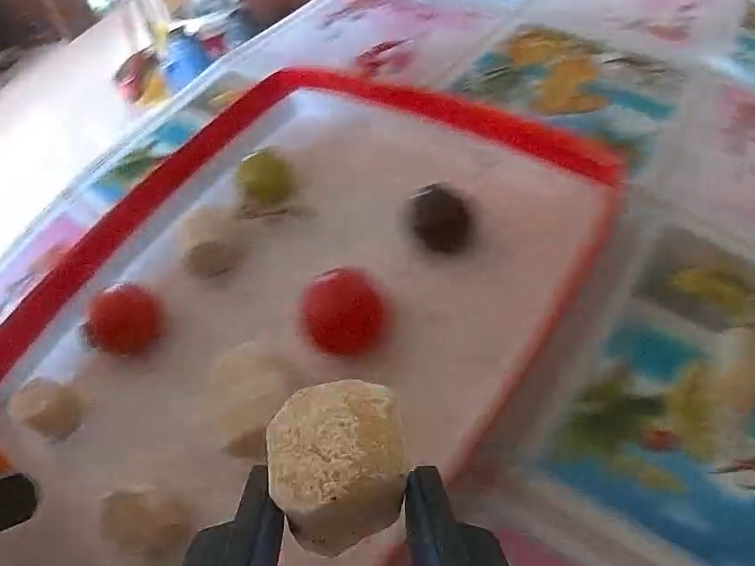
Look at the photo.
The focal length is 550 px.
- The pale banana chunk at 336,463: how wide?
- 0.028 m
- Could you estimate how far the pale banana chunk at 336,463 is from the camera?
- 0.107 m
